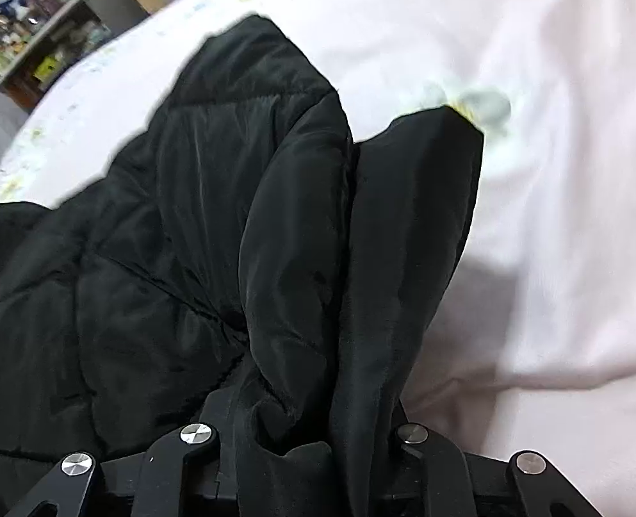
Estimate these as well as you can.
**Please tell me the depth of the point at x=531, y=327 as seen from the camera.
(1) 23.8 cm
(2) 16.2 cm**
2

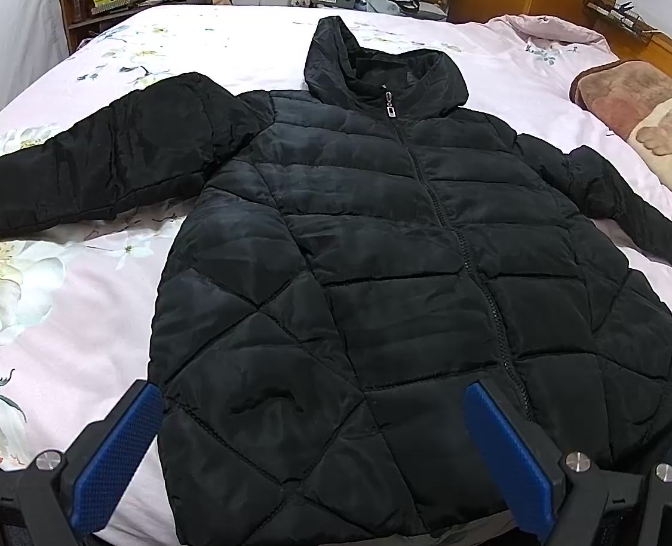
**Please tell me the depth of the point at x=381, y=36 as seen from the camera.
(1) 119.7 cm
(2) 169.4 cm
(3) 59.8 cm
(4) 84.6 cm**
4

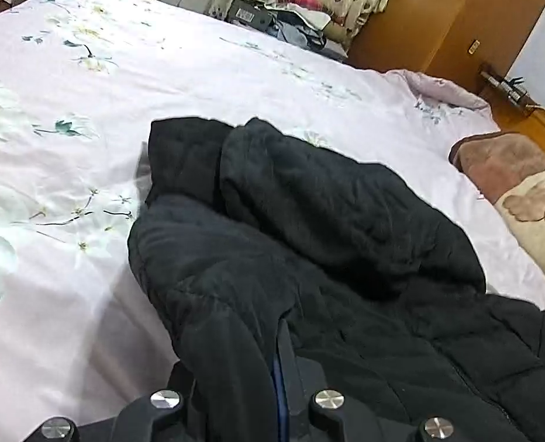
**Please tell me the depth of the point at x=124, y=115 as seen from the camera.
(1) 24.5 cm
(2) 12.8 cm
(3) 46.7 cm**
3

